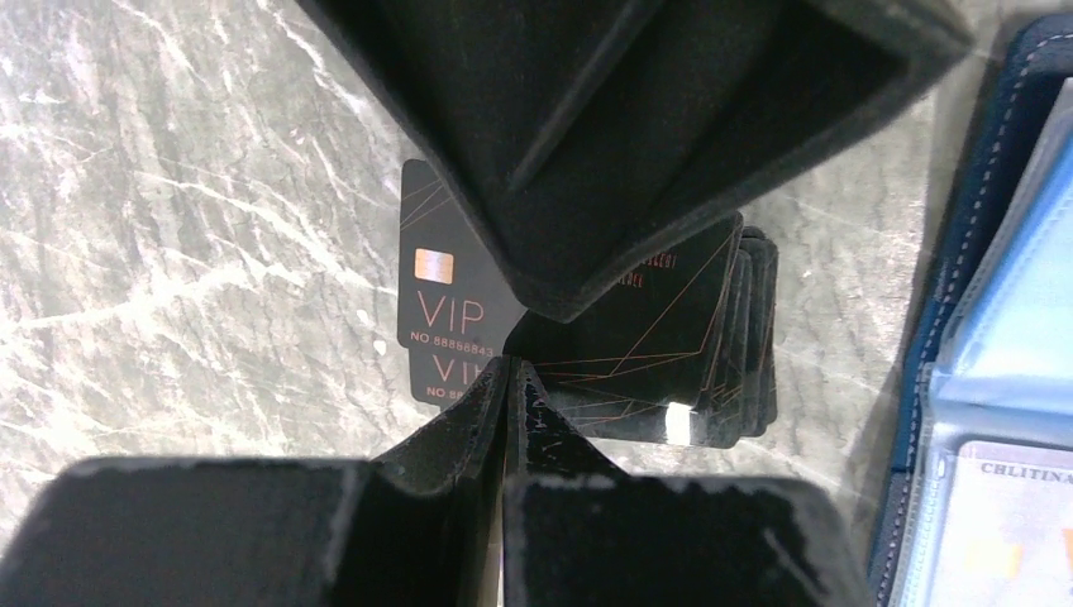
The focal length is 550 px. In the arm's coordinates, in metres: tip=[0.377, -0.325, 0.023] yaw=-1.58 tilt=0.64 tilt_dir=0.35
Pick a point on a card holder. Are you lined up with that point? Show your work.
Card holder: pixel (985, 420)
Where the gripper would land if lowered vertically: (522, 357)
Offset right in the image ≈ 0.112 m
Offset up in the image ≈ 0.001 m
Image right, in the arm's axes = (cos(yaw), sin(yaw)) = (cos(-1.58), sin(-1.58)) = (-0.009, -1.000)
Image up, in the arm's axes = (-sin(yaw), cos(yaw)) = (1.000, -0.009)
Move = offset right * image right + offset up * image up = 0.112 * (-0.009, -1.000) + 0.001 * (1.000, -0.009) = (0.000, -0.112) m
Target = tip + move = (0.377, -0.325) + (0.000, -0.112) = (0.377, -0.437) m
Length of the move = sqrt(0.000^2 + (-0.112)^2) = 0.112 m
Lined up (within 0.02 m)? 0.112 >= 0.02, so no
